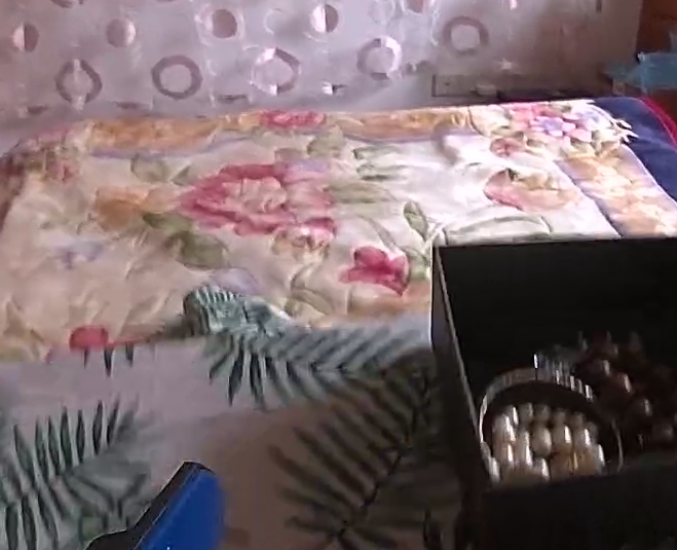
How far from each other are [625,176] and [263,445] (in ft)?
3.386

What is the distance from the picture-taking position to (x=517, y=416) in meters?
0.230

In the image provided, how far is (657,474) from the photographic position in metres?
0.165

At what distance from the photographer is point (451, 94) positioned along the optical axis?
2049mm

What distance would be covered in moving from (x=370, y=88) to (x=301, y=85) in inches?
8.95

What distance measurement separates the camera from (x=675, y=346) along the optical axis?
0.865 ft

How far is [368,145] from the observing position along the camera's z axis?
3.982 feet

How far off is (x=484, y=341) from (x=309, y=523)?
0.115m

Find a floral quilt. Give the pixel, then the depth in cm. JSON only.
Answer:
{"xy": [295, 194], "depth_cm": 105.6}

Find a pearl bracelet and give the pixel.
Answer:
(548, 446)

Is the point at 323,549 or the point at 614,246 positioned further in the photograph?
the point at 614,246

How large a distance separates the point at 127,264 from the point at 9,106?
1.368 m

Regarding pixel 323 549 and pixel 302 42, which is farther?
pixel 302 42

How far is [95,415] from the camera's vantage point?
0.273m

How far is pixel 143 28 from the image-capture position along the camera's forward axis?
1.805 m

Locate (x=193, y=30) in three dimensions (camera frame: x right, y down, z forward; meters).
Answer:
(-0.477, -0.746, 1.833)

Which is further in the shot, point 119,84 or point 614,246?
point 119,84

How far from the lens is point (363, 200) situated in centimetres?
102.8

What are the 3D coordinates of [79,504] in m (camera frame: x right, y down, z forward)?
(-0.110, 0.091, 0.233)
